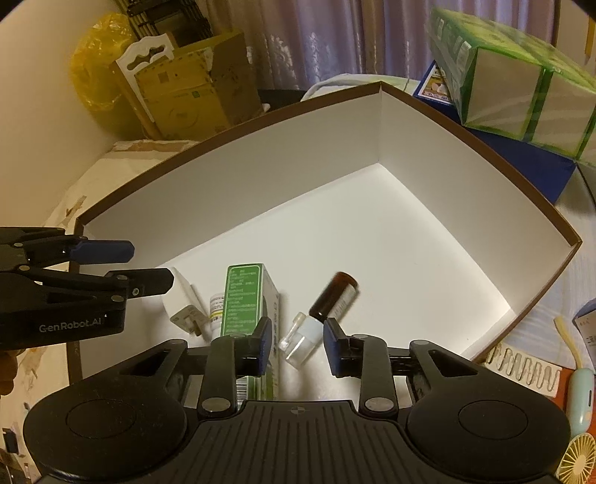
(1) How far into the scene is point (166, 153), counting from the camera?
A. 467 mm
B. 949 mm
Solution: B.
(2) How far into the scene is point (315, 146), counting from the camera?
A. 1222 mm
B. 275 mm
C. 452 mm
D. 743 mm
Solution: B.
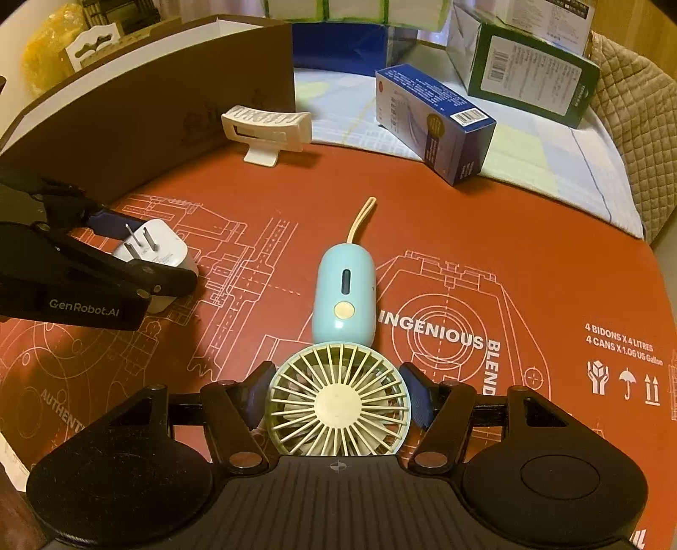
(3) How far into the scene is point (203, 167), counting from the camera?
A. 124 mm
B. 400 mm
C. 271 mm
D. 184 mm
Solution: C.
(4) How far into the scene is point (104, 231), counting from the camera?
A. 169 mm
B. 251 mm
Solution: A.
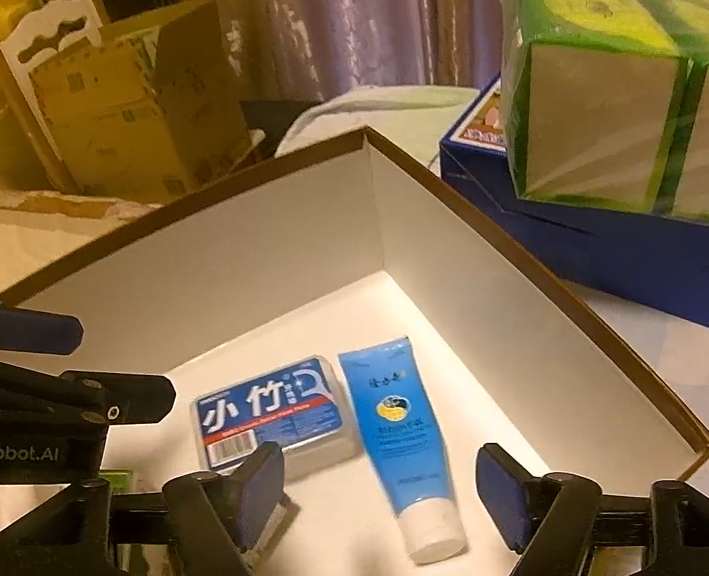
(5) How far into the scene is point (248, 489), counting from the camera?
A. 68 mm
B. 102 mm
Solution: B.
(6) How far into the scene is point (31, 187), counting from the camera?
A. 598 mm
B. 1228 mm
Solution: B.
